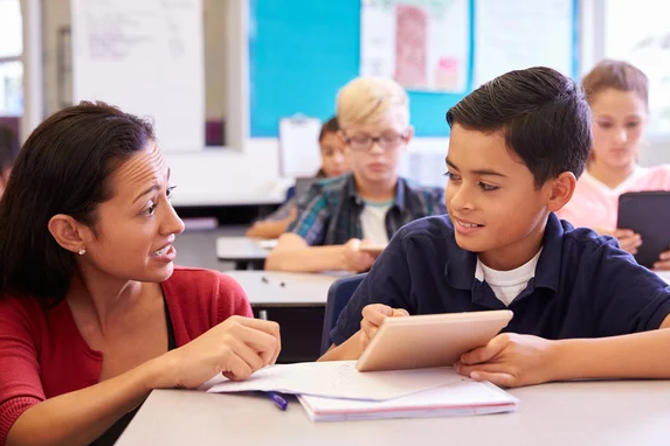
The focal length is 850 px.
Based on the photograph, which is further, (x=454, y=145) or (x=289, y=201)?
(x=289, y=201)

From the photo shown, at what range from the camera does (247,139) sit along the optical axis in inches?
216

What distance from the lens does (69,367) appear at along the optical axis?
146cm

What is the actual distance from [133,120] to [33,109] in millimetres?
4049

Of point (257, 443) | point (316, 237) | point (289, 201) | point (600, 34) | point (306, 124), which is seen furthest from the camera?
point (600, 34)

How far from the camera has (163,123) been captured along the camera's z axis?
5386mm

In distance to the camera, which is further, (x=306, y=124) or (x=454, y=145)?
(x=306, y=124)

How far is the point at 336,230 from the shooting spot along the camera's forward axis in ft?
9.71

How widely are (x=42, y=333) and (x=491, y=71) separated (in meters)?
5.09

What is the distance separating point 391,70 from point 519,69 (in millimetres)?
4407

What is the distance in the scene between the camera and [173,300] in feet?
5.14

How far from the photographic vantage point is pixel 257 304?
2238 mm

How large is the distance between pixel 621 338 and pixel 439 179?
14.7 feet

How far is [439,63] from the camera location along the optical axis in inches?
235

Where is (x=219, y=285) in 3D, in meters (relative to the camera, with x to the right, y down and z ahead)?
(-0.22, 0.12, 1.60)

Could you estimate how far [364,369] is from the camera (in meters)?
1.23

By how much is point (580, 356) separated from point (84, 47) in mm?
4592

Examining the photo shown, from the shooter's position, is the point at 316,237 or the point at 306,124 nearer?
the point at 316,237

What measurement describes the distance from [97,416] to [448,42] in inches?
203

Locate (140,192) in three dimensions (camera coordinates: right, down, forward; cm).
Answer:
(-33, -5, 146)

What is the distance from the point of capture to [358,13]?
5.69 m

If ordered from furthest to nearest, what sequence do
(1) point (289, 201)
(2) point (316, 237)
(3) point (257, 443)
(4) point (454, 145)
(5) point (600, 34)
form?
1. (5) point (600, 34)
2. (1) point (289, 201)
3. (2) point (316, 237)
4. (4) point (454, 145)
5. (3) point (257, 443)

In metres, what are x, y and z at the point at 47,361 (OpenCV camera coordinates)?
(-0.49, 0.23, 1.45)
